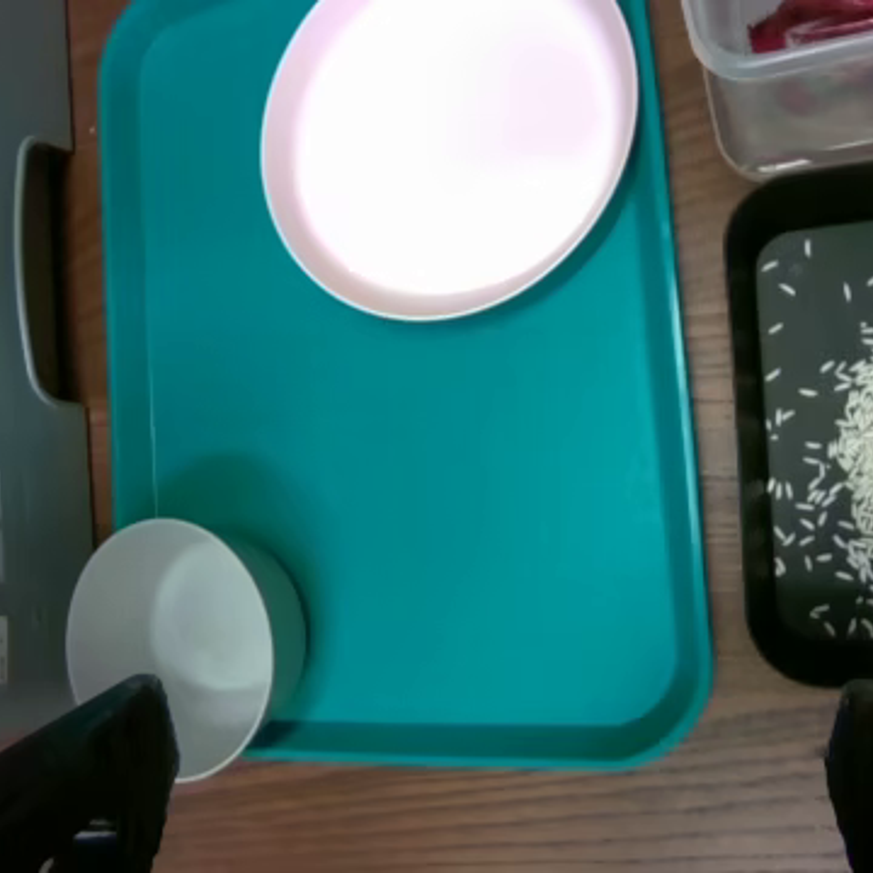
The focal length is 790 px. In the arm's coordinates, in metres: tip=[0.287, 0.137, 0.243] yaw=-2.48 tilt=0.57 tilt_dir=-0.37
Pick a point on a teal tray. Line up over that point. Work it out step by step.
Teal tray: pixel (447, 461)
Going straight down, the gripper lands at: (684, 548)
Gap right in the picture ≈ -0.110 m
Gap up in the picture ≈ 0.036 m
Picture right, in the arm's axes = (cos(yaw), sin(yaw)) = (cos(-2.48), sin(-2.48)) = (-0.789, -0.614)
Picture up, in the arm's axes = (-sin(yaw), cos(yaw)) = (0.614, -0.789)
Move = gap right * picture right + gap up * picture up = -0.110 * (-0.789, -0.614) + 0.036 * (0.614, -0.789) = (0.109, 0.039) m
Goal = tip + move = (0.287, 0.137) + (0.109, 0.039) = (0.396, 0.176) m
Length of the move = sqrt(0.109^2 + 0.039^2) = 0.116 m
Already lined up (within 0.02 m)? 0.116 >= 0.02, so no
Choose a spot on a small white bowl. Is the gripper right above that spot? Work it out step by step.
Small white bowl: pixel (183, 614)
Going straight down, the gripper lands at: (684, 548)
Gap right in the picture ≈ -0.257 m
Gap up in the picture ≈ -0.043 m
Picture right, in the arm's axes = (cos(yaw), sin(yaw)) = (cos(-2.48), sin(-2.48)) = (-0.789, -0.614)
Picture up, in the arm's axes = (-sin(yaw), cos(yaw)) = (0.614, -0.789)
Move = gap right * picture right + gap up * picture up = -0.257 * (-0.789, -0.614) + (-0.043) * (0.614, -0.789) = (0.176, 0.192) m
Goal = tip + move = (0.287, 0.137) + (0.176, 0.192) = (0.463, 0.329) m
Length of the move = sqrt(0.176^2 + 0.192^2) = 0.260 m
Lined up (within 0.02 m)? 0.260 >= 0.02, so no
